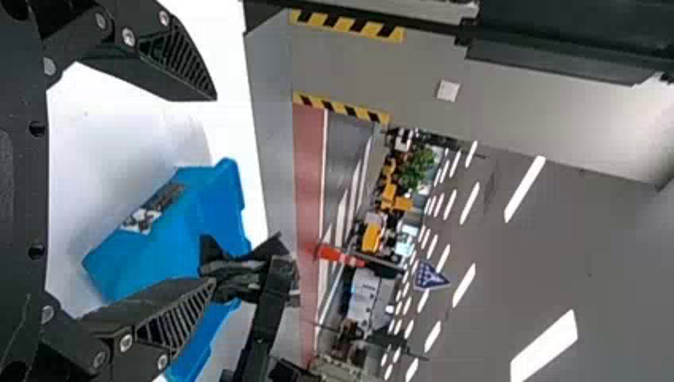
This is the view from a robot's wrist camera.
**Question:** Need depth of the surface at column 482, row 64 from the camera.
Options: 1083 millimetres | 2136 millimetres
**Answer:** 2136 millimetres

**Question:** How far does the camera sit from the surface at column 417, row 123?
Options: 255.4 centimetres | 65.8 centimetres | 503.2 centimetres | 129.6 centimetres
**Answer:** 255.4 centimetres

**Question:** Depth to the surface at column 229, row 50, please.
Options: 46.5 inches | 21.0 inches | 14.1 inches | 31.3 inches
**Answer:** 21.0 inches

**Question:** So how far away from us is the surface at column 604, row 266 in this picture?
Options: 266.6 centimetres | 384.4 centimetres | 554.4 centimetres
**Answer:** 266.6 centimetres

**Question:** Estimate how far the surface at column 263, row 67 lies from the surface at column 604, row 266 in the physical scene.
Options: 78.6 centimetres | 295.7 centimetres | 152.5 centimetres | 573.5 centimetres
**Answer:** 295.7 centimetres

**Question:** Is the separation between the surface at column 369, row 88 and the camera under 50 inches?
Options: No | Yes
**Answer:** No

